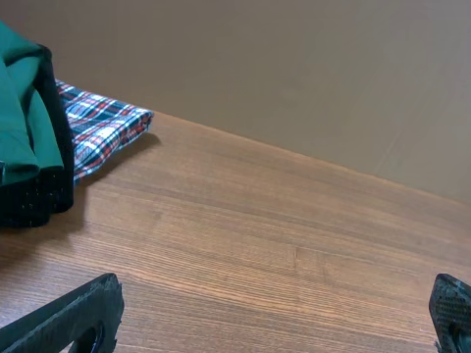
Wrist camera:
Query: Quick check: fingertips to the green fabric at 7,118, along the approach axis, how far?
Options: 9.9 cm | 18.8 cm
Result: 18.8 cm
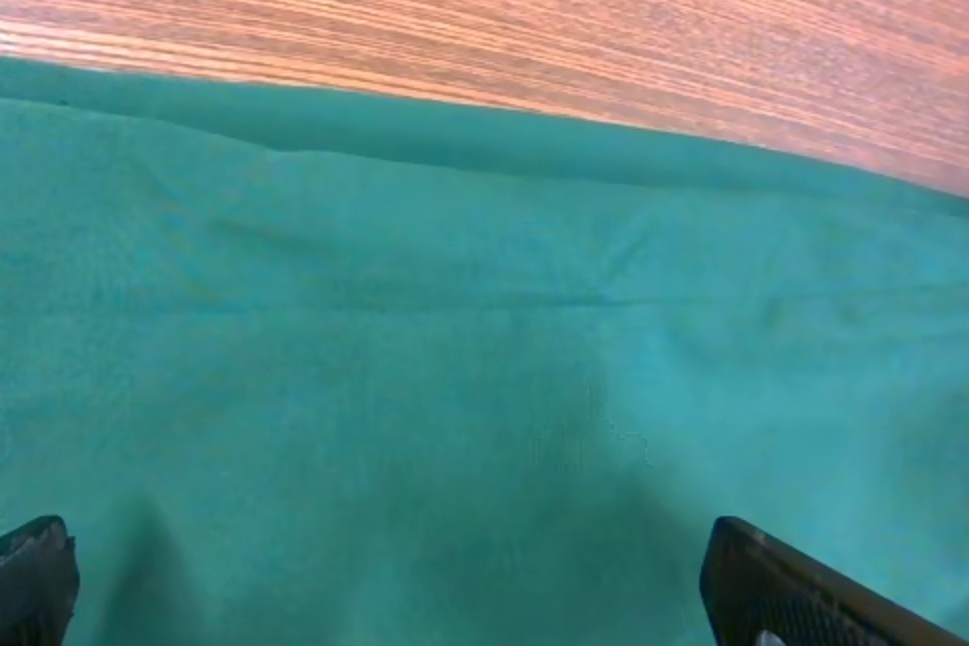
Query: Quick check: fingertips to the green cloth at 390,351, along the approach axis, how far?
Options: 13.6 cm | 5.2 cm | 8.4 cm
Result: 8.4 cm
